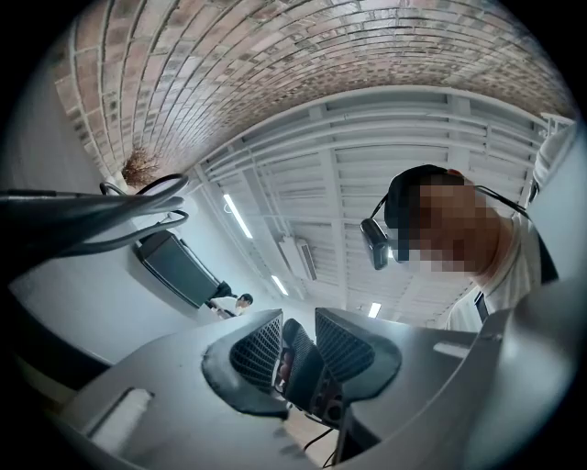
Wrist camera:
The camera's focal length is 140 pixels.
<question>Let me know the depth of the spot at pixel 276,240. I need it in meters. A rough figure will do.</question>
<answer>The spot at pixel 276,240 sits about 3.20m away.</answer>
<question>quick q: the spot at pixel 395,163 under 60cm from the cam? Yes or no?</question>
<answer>no</answer>
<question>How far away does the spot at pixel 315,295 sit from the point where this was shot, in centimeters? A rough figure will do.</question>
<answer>Approximately 436cm.</answer>
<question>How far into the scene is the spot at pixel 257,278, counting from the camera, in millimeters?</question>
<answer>Its depth is about 4708mm.</answer>
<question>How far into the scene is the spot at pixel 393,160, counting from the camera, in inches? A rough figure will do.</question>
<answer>That's 52in.</answer>
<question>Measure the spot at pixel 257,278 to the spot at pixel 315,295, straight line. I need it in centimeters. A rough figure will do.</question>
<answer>I'd say 208cm.</answer>
